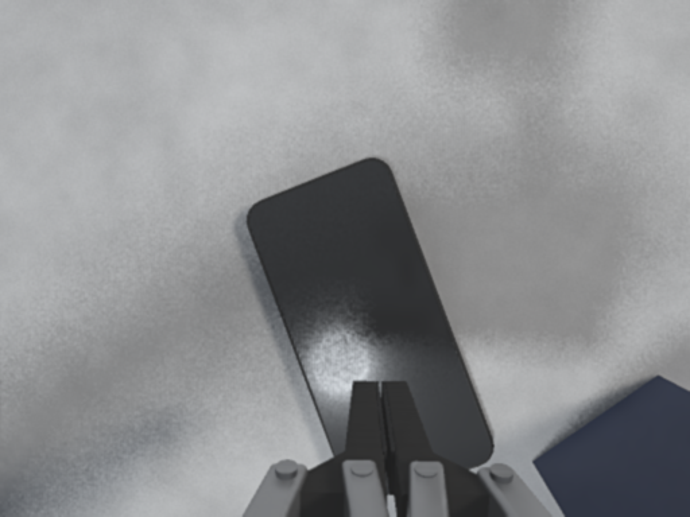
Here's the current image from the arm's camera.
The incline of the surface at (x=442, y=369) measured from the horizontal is 0°.
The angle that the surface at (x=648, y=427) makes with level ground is 90°.
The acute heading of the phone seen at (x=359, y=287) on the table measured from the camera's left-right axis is 69°.
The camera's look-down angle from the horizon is 83°.
